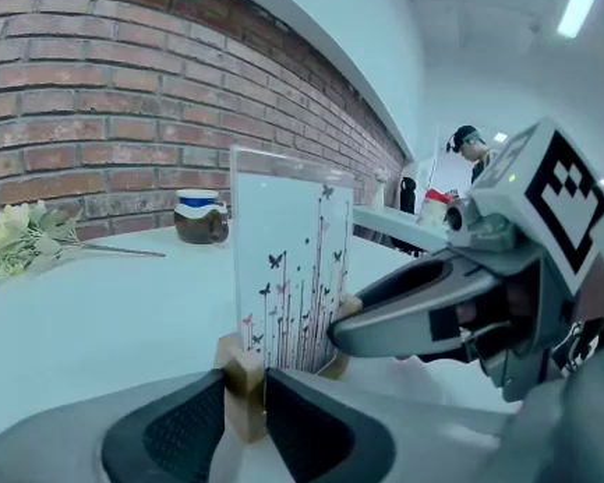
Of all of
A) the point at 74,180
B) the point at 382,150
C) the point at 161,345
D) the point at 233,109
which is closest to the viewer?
the point at 161,345

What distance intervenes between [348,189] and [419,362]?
170mm

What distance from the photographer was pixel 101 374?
0.081 m

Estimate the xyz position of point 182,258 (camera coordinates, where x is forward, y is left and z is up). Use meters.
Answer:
(0.269, 0.171, -0.023)

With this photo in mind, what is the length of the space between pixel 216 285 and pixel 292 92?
0.809m

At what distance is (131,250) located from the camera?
238 millimetres

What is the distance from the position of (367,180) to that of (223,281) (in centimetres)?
167.1

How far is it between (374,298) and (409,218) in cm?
170.2

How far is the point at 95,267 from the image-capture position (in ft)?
0.618

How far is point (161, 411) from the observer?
4.7 centimetres

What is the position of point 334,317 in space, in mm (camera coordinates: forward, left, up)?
(139, -23, -51)

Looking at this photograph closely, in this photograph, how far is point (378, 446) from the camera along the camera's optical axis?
0.045 m

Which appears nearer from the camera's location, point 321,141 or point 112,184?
point 112,184

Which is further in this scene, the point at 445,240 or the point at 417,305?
the point at 445,240

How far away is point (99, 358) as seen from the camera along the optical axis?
0.301ft

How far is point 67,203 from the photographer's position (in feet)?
0.876

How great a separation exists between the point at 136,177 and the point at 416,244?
4.566 ft

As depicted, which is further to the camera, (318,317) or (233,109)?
(233,109)

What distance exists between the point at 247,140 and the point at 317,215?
0.627 meters

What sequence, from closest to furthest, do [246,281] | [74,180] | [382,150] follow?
1. [246,281]
2. [74,180]
3. [382,150]

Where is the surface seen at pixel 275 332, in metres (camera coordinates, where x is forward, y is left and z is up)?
(0.105, 0.013, -0.048)

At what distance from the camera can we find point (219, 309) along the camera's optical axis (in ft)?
0.617

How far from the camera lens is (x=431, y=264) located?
152mm
